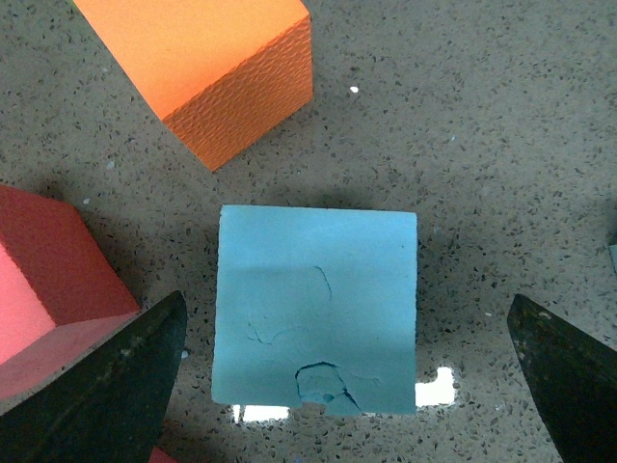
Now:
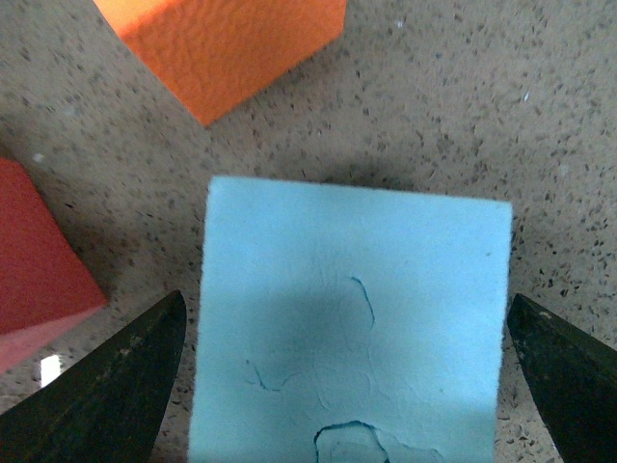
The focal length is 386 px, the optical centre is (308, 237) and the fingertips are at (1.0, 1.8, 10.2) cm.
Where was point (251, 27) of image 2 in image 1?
[244, 103]
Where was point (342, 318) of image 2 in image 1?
[310, 293]
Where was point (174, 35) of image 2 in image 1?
[193, 116]
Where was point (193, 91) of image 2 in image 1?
[205, 148]
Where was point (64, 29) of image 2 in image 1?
[106, 105]
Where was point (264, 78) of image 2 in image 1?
[256, 135]
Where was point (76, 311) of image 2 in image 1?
[116, 314]
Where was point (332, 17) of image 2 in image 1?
[303, 90]
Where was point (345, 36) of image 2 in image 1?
[315, 100]
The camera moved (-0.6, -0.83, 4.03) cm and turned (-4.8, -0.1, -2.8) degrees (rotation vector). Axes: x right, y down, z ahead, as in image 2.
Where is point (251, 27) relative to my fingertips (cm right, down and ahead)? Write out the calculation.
Match in image 1: (244, 103)
Lens distortion: small
Corrected for the turn = (244, 103) rotated by (4.8, 0.1, 2.8) degrees = (250, 63)
Shift in y = 63 - 27 = 36 px
Pixels from centre = 63 - 237 = -174 px
Depth = (focal length × move down - pixels from centre × move ahead) / shift = (386 × (-0.83) - (-174) × 4.03) / 36 = (-320.38 - (-701.22)) / 36 = 380.84 / 36 = 10.6 cm
Right of the camera = (x - centre x) × depth / focal length = (251 - 308) × 10.6 / 386 = -1.6 cm
Down from the camera = (y - centre y) × depth / focal length = (27 - 237) × 10.6 / 386 = -5.8 cm
Offset = (right, down, depth) - fingertips = (-1.6, -5.8, 10.6) - (1.0, 1.8, 10.2) = (-2.6, -7.6, 0.4) cm
Would closing now pinch that exact spot? no
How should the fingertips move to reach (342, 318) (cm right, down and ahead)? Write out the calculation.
Match in image 1: (310, 293)
Lens distortion: small
Corrected for the turn = (310, 293) rotated by (4.8, 0.1, 2.8) degrees = (309, 260)
Shift in y = 260 - 318 = -58 px
Pixels from centre = 260 - 237 = 23 px
Depth = (focal length × move down - pixels from centre × move ahead) / shift = (386 × (-0.83) - 23 × 4.03) / (-58) = (-320.38 - 92.69) / (-58) = -413.07 / (-58) = 7.1 cm
Right of the camera = (x - centre x) × depth / focal length = (342 - 308) × 7.1 / 386 = 0.6 cm
Down from the camera = (y - centre y) × depth / focal length = (318 - 237) × 7.1 / 386 = 1.5 cm
Offset = (right, down, depth) - fingertips = (0.6, 1.5, 7.1) - (1.0, 1.8, 10.2) = (-0.4, -0.3, -3.1) cm
Would closing now pinch that exact spot? no
